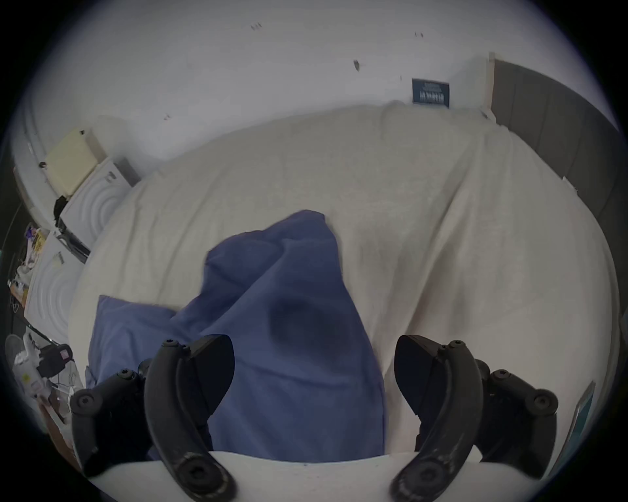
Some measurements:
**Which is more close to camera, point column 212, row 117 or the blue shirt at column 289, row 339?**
blue shirt at column 289, row 339

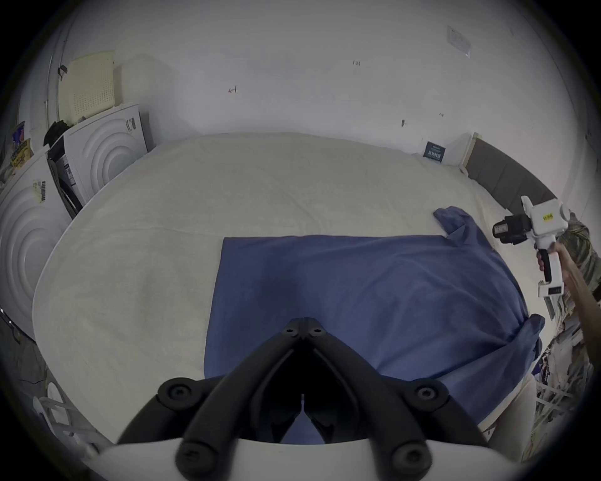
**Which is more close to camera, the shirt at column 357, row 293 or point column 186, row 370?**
point column 186, row 370

